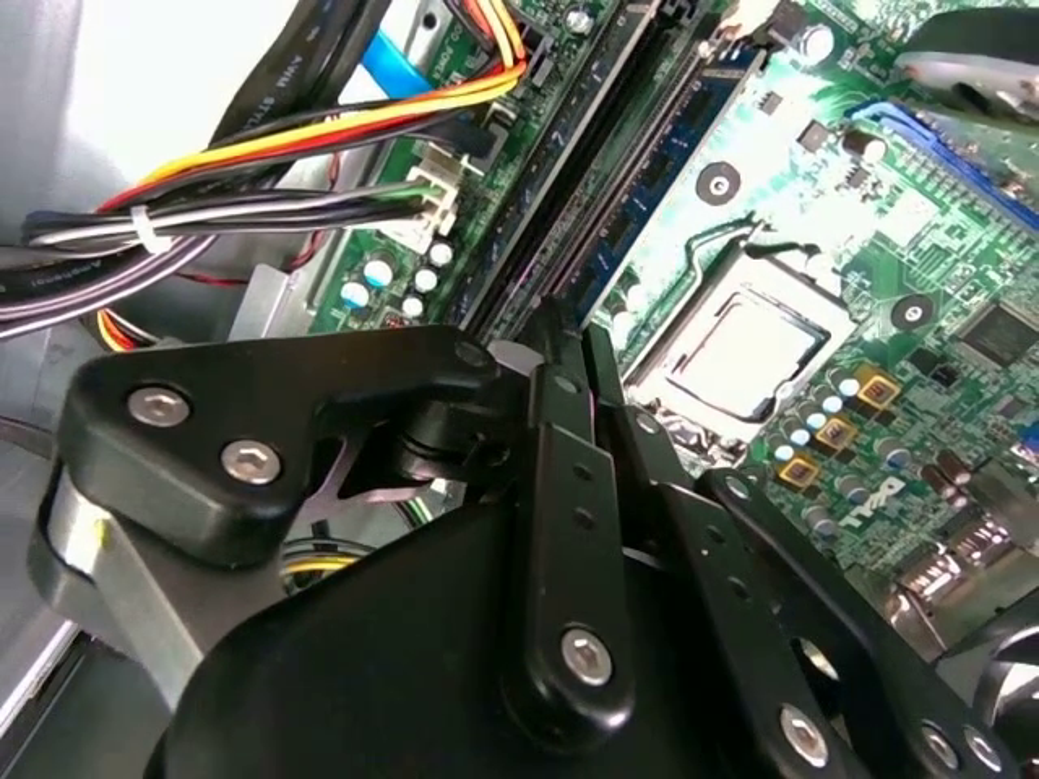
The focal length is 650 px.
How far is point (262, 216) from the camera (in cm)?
12.5
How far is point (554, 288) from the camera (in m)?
0.183
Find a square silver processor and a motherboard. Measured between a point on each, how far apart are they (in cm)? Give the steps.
Square silver processor: at (752, 336), depth ≈ 19.0 cm
Motherboard: at (796, 236), depth ≈ 17.8 cm
Offset across the image ≈ 2.8 cm
Depth offset = 19.0 − 17.8 = 1.2 cm
Straight-line distance = √(offset across the image² + depth offset²) = √(2.8² + 1.2²) = 3.0 cm
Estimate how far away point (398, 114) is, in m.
0.121
